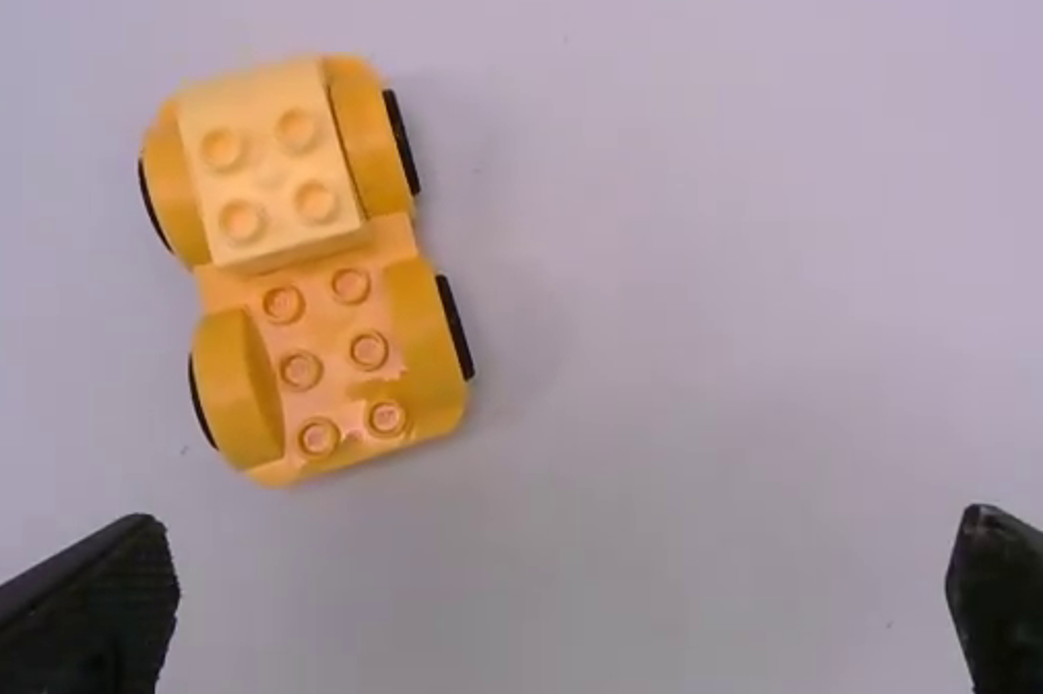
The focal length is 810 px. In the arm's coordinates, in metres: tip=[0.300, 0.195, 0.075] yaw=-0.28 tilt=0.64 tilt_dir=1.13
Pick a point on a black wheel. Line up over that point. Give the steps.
Black wheel: pixel (443, 286)
Where the gripper would land: (508, 474)
Gap right in the picture ≈ -0.016 m
Gap up in the picture ≈ 0.045 m
Picture right, in the arm's axes = (cos(yaw), sin(yaw)) = (cos(-0.28), sin(-0.28)) = (0.961, -0.276)
Picture up, in the arm's axes = (-sin(yaw), cos(yaw)) = (0.276, 0.961)
Move = gap right · picture right + gap up · picture up = -0.016 · (0.961, -0.276) + 0.045 · (0.276, 0.961) = (-0.003, 0.048) m
Goal = tip + move = (0.300, 0.195) + (-0.003, 0.048) = (0.297, 0.243) m
Distance to move = √((-0.003)² + 0.048²) = 0.048 m
Lined up to begin with (within 0.02 m)? 0.048 ≥ 0.02, so no
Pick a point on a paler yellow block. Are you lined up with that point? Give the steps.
Paler yellow block: pixel (329, 358)
Where the gripper would land: (508, 474)
Gap right in the picture ≈ -0.042 m
Gap up in the picture ≈ 0.028 m
Picture right, in the arm's axes = (cos(yaw), sin(yaw)) = (cos(-0.28), sin(-0.28)) = (0.961, -0.276)
Picture up, in the arm's axes = (-sin(yaw), cos(yaw)) = (0.276, 0.961)
Move = gap right · picture right + gap up · picture up = -0.042 · (0.961, -0.276) + 0.028 · (0.276, 0.961) = (-0.033, 0.038) m
Goal = tip + move = (0.300, 0.195) + (-0.033, 0.038) = (0.267, 0.233) m
Distance to move = √((-0.033)² + 0.038²) = 0.050 m
Lined up (within 0.02 m)? 0.050 ≥ 0.02, so no
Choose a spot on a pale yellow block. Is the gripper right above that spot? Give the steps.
Pale yellow block: pixel (265, 155)
Where the gripper would land: (508, 474)
Gap right in the picture ≈ -0.054 m
Gap up in the picture ≈ 0.070 m
Picture right, in the arm's axes = (cos(yaw), sin(yaw)) = (cos(-0.28), sin(-0.28)) = (0.961, -0.276)
Picture up, in the arm's axes = (-sin(yaw), cos(yaw)) = (0.276, 0.961)
Move = gap right · picture right + gap up · picture up = -0.054 · (0.961, -0.276) + 0.070 · (0.276, 0.961) = (-0.033, 0.082) m
Goal = tip + move = (0.300, 0.195) + (-0.033, 0.082) = (0.267, 0.277) m
Distance to move = √((-0.033)² + 0.082²) = 0.088 m
Lined up (within 0.02 m)? 0.088 ≥ 0.02, so no
